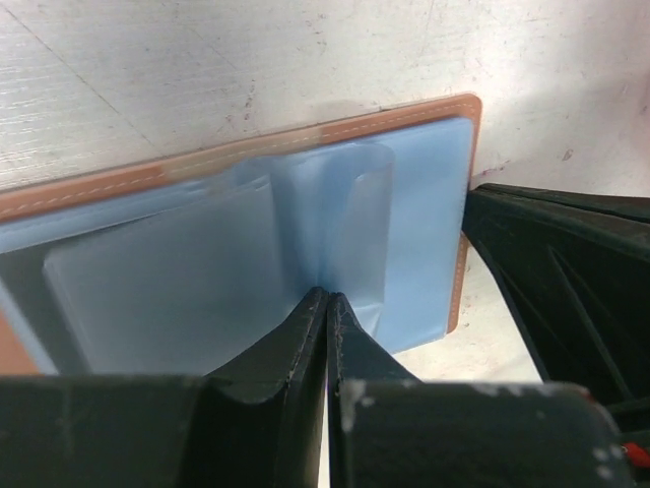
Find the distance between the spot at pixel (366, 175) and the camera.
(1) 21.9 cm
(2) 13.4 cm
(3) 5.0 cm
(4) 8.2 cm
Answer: 2
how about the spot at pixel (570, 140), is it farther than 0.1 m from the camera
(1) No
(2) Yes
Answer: 2
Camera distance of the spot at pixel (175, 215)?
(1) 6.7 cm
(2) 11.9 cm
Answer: 2
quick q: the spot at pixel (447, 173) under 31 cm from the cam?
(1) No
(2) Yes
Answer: 2
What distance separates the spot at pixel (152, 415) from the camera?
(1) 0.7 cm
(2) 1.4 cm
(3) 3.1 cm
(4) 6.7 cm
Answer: 3
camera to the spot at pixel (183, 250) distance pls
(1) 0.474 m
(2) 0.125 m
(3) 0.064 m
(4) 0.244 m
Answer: 2
